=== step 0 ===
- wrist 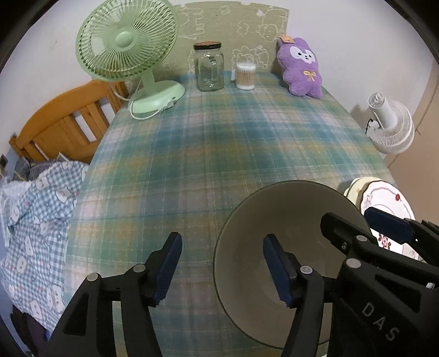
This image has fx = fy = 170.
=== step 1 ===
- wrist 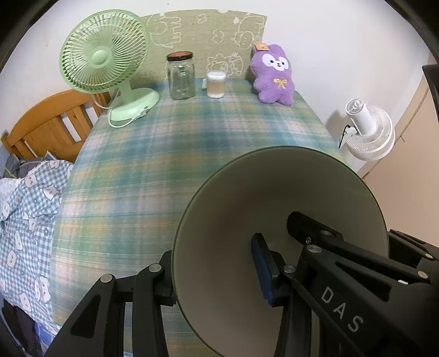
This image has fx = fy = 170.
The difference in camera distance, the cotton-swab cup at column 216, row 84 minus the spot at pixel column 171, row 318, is 227 millimetres.
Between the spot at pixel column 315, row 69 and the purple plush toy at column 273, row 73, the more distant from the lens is the spot at pixel column 315, row 69.
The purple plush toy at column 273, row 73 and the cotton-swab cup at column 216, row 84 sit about 176 millimetres from each other.
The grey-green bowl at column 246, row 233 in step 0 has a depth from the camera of 126 millimetres.
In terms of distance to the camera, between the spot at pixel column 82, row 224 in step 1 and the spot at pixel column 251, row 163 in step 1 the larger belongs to the spot at pixel column 82, row 224 in step 1.
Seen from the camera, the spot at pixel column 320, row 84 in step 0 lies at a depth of 380 millimetres.
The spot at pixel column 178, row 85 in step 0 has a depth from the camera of 414 millimetres.
